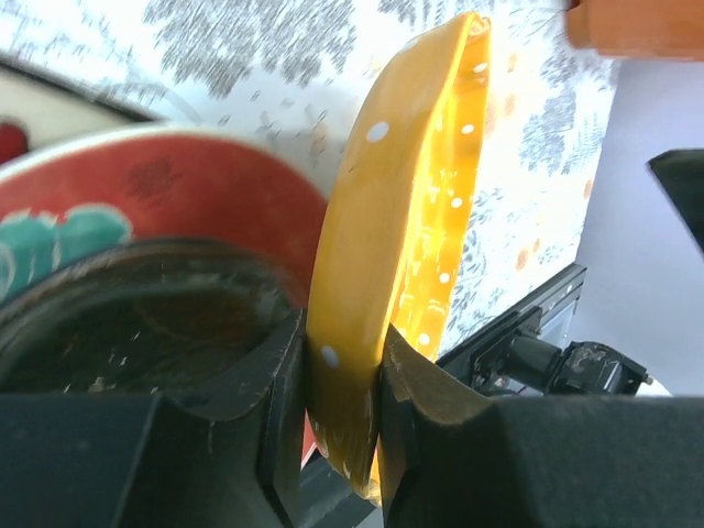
<question>Who's closer to the camera, pixel (188, 260) or pixel (580, 182)? Answer in JSON.</question>
<answer>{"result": "pixel (188, 260)"}</answer>
<question>Who's closer to the camera, pixel (33, 241) or pixel (556, 331)? Answer in JSON.</question>
<answer>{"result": "pixel (33, 241)"}</answer>
<question>Who's closer to the camera, pixel (139, 204) or pixel (495, 352)? Answer in JSON.</question>
<answer>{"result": "pixel (139, 204)"}</answer>
<question>distance camera pixel (259, 133)
Use cm. Answer in JSON.</question>
<answer>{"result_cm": 21.7}</answer>
